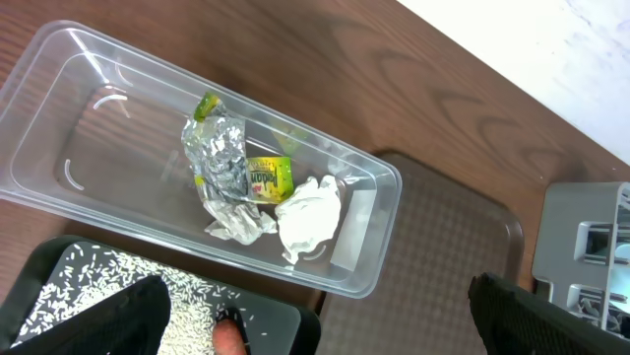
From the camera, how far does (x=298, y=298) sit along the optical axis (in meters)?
0.372

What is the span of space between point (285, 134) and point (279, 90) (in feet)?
0.336

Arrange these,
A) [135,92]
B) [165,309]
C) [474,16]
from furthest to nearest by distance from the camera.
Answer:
1. [474,16]
2. [135,92]
3. [165,309]

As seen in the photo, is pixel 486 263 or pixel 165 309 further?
pixel 486 263

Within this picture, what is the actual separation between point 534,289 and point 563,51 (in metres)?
0.368

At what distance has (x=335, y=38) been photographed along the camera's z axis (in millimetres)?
423

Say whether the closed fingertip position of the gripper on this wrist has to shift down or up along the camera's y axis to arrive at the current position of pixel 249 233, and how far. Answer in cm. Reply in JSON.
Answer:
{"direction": "down", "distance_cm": 2.2}

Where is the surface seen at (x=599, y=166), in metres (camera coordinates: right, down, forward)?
(0.552, -0.024, 0.618)

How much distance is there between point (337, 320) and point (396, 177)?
0.637 feet

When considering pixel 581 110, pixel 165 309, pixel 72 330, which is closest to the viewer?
pixel 72 330

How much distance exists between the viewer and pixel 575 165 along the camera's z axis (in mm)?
590

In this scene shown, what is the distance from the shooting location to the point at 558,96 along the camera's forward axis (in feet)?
1.765

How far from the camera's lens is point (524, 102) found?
55.1 centimetres

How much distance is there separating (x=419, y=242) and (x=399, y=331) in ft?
0.394

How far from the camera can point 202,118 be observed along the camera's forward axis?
0.886ft

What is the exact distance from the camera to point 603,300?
428mm

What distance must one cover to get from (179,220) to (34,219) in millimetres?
122

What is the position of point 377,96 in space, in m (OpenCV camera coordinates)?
(0.083, -0.113, 0.440)

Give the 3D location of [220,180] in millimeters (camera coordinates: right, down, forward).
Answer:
(-87, 2, 290)

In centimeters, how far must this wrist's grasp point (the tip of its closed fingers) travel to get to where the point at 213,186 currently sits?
21.5

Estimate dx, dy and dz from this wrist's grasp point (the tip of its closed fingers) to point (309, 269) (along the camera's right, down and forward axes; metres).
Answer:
(-0.008, 0.073, 0.281)

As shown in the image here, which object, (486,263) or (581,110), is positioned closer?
(486,263)

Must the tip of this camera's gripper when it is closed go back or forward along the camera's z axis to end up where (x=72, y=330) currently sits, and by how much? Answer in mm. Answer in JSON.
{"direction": "back", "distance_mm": 33}

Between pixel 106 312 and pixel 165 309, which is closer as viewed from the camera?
pixel 106 312

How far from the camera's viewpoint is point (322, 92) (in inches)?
16.14

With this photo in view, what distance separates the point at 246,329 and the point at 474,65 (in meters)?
0.508

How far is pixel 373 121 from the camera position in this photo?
0.434m
